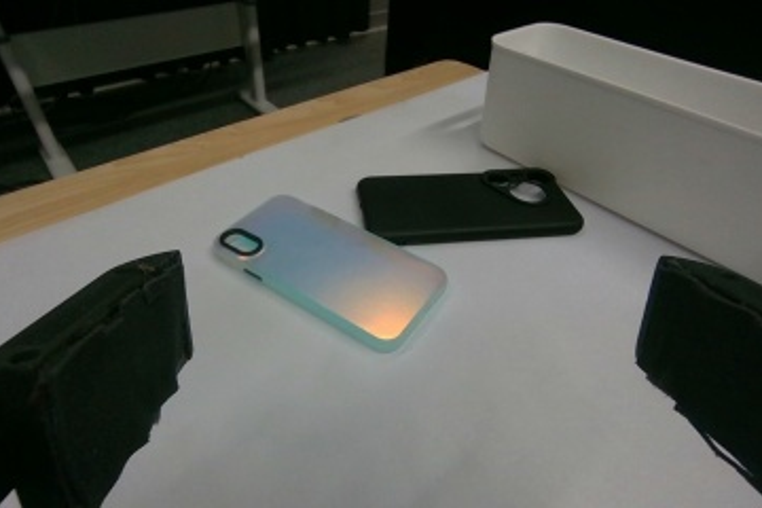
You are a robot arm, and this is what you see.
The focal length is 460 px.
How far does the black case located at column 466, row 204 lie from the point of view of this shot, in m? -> about 0.348 m
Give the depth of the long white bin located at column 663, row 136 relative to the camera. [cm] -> about 30.6 cm
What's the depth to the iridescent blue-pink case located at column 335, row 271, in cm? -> about 29.0 cm
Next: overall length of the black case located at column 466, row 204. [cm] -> about 16.3 cm
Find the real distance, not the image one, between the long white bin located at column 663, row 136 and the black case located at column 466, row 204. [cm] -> about 13.7 cm
